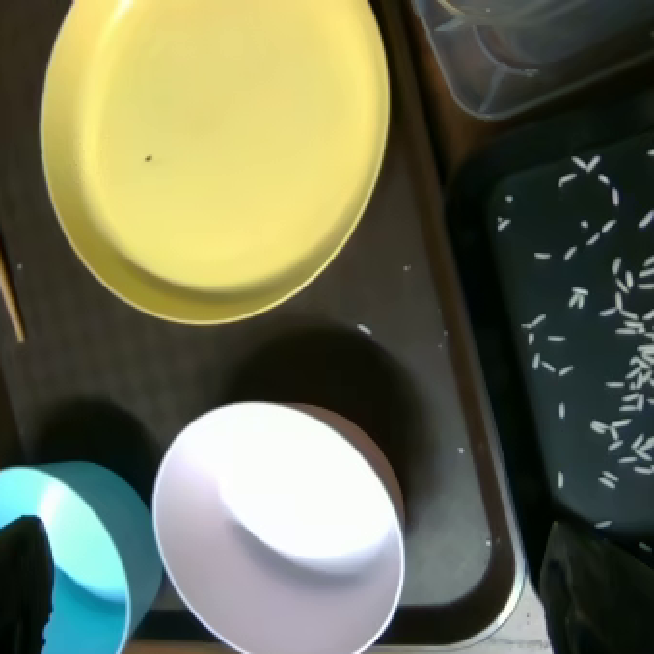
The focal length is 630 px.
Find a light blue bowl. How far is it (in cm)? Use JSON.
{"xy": [87, 504], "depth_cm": 31.0}
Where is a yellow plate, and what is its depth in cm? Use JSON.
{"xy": [215, 97], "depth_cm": 30.0}
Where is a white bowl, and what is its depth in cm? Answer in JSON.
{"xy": [276, 490], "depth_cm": 31.2}
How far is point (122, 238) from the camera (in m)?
0.331
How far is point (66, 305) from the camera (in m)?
0.359
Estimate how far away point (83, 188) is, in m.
0.332
